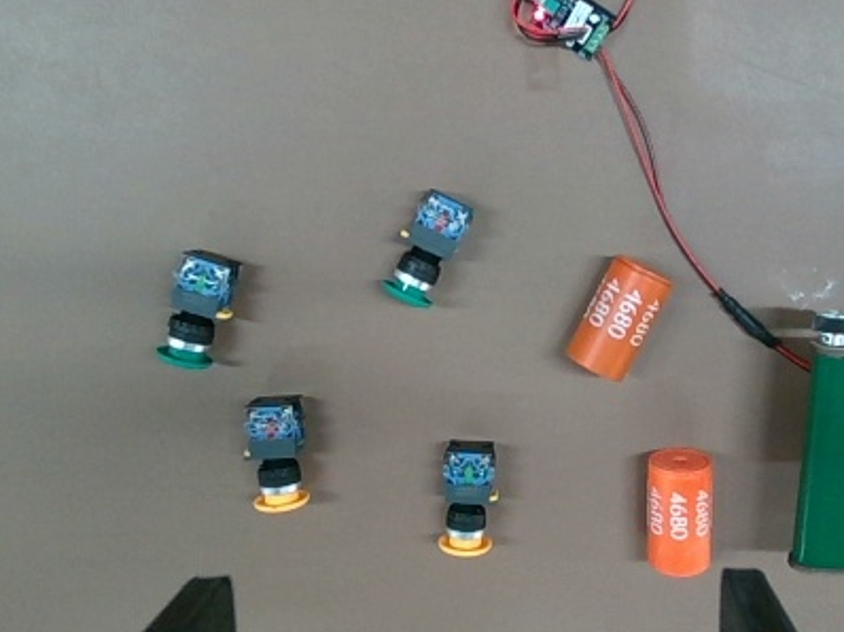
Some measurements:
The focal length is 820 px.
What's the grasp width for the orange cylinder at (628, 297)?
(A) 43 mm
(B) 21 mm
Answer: A
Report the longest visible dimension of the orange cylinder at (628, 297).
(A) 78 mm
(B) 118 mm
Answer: A
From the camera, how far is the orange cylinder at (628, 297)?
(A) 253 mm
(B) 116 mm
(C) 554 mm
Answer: C
